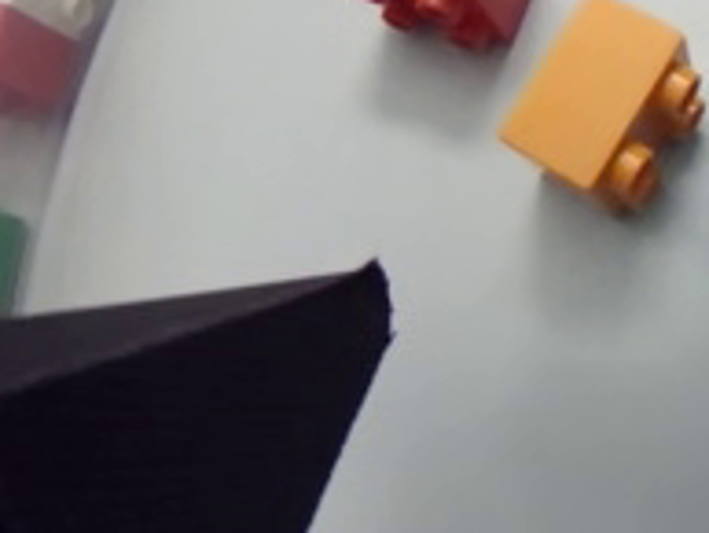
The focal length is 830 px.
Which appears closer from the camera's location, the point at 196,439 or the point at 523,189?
the point at 196,439

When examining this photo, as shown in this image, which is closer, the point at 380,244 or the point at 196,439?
the point at 196,439

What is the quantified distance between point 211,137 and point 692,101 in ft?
0.387

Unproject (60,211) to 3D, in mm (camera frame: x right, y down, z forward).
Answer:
(-84, -11, 226)

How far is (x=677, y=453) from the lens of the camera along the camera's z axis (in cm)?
15.0

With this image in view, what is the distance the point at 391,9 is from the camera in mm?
171

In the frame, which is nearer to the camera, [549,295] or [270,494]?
[270,494]

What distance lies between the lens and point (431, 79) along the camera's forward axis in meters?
0.179

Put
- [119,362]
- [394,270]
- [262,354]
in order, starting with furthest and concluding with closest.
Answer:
[394,270] > [262,354] > [119,362]

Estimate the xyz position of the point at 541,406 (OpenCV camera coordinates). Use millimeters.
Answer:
(36, 28, 162)

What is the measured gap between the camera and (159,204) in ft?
0.688

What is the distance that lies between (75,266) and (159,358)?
0.163 m

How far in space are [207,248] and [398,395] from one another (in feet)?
0.194

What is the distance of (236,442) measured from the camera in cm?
8.1

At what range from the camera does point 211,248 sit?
0.201 metres

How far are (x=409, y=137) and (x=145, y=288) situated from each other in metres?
0.080

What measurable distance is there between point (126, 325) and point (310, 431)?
29 millimetres

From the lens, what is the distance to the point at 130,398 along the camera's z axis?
0.067 meters

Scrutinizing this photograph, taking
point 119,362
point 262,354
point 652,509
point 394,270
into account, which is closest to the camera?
point 119,362

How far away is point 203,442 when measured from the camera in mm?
76

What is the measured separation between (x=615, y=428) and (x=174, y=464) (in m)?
0.107

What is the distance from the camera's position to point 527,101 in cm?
13.6

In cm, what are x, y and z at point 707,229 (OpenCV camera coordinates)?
(6.7, -0.6, 15.0)
